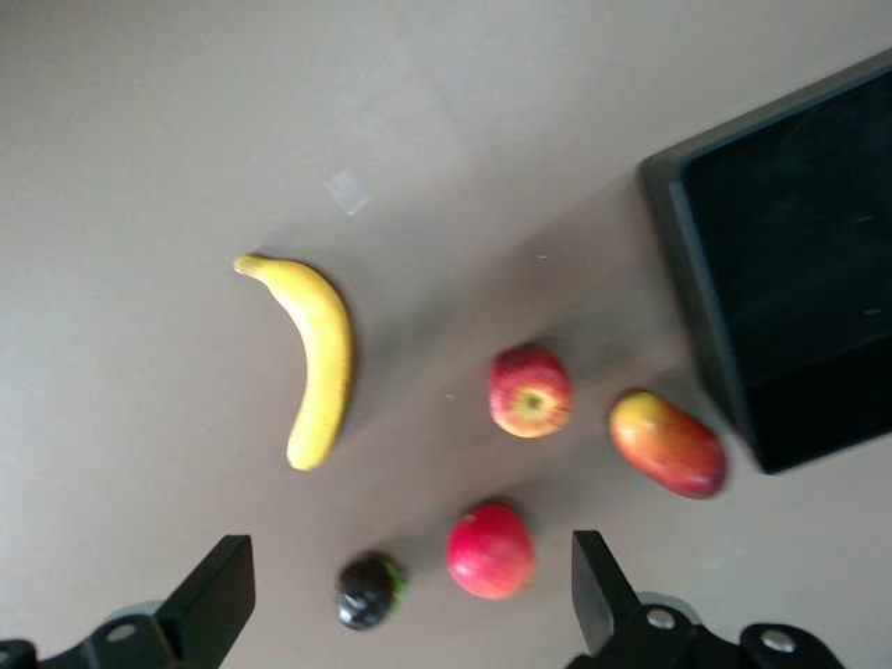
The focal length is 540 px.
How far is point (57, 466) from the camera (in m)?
0.498
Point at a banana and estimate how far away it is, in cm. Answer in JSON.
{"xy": [317, 360], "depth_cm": 42.9}
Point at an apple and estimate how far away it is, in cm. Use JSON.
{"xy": [530, 393], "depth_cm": 40.9}
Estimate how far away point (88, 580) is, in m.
0.546
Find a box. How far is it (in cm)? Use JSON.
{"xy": [795, 305], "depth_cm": 44.6}
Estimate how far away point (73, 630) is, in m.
0.570
